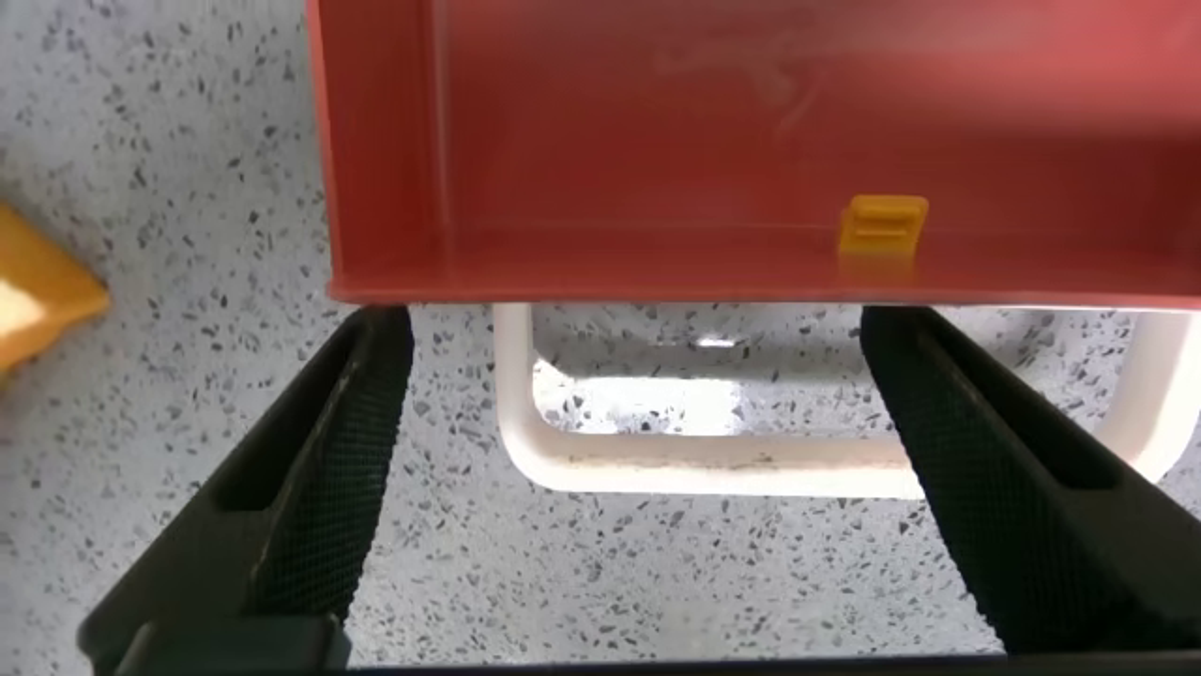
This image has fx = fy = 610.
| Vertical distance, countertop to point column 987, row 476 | 85 mm |
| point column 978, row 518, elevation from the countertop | 85 mm |
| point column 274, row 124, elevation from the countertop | 0 mm |
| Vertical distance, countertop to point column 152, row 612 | 112 mm |
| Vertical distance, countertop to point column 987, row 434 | 84 mm |
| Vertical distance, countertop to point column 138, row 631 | 114 mm |
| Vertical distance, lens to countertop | 161 mm |
